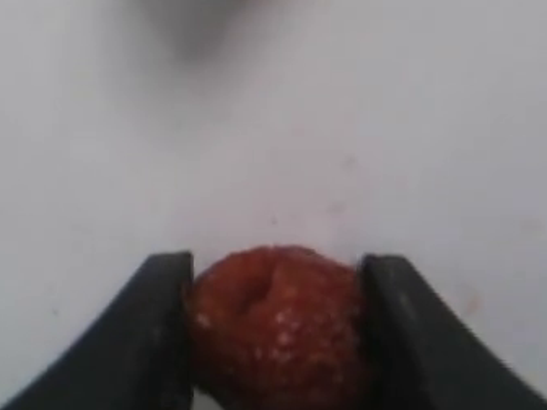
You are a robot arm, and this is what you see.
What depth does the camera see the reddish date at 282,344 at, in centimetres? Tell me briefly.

Estimated at 10.1cm.

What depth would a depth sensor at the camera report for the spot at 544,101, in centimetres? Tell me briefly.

Depth: 10.8cm.

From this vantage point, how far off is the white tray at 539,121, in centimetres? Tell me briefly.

Roughly 10.9cm from the viewpoint.

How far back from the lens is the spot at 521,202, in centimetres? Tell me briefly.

Its depth is about 11.5cm.

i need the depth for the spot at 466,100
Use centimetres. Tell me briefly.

Maybe 10.9cm.

